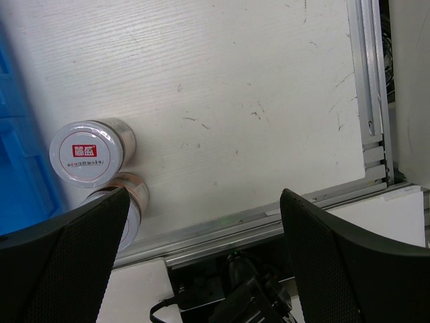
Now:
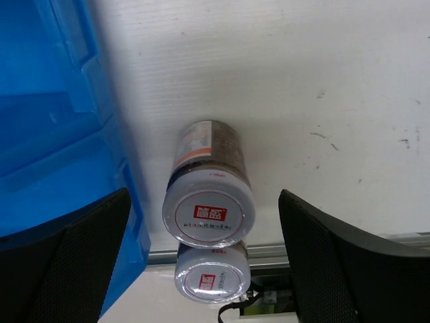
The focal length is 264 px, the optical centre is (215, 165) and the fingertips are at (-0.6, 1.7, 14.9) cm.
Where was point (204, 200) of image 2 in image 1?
[78, 140]
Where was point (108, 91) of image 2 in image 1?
[20, 100]
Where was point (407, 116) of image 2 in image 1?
[247, 95]
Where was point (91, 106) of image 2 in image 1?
[1, 100]
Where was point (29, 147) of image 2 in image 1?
out of view
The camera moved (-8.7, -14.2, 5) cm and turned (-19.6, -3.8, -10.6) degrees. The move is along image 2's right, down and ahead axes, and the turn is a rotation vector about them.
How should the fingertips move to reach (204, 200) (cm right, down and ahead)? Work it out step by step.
Same point in image 1: (78, 140)
Lens distortion: small
With the camera's turn undone = (78, 140) rotated by (19.6, 3.8, 10.6) degrees = (102, 18)
Shift in y = 18 - 200 = -182 px
Pixels from centre = 18 - 165 = -147 px
Depth = (focal length * move down - pixels from centre * move ahead) / shift = (264 * (-14.2) - (-147) * 5) / (-182) = (-3748.8 - (-735)) / (-182) = -3013.8 / (-182) = 16.6 cm
Right of the camera = (x - centre x) * depth / focal length = (204 - 215) * 16.6 / 264 = -0.7 cm
Down from the camera = (y - centre y) * depth / focal length = (200 - 165) * 16.6 / 264 = 2.2 cm
From the fingertips = (right, down, depth) - fingertips = (-0.7, 2.2, 16.6) - (-0.6, 1.7, 14.9) = (-0.1, 0.5, 1.7) cm
Would the fingertips close on that exact spot? maybe
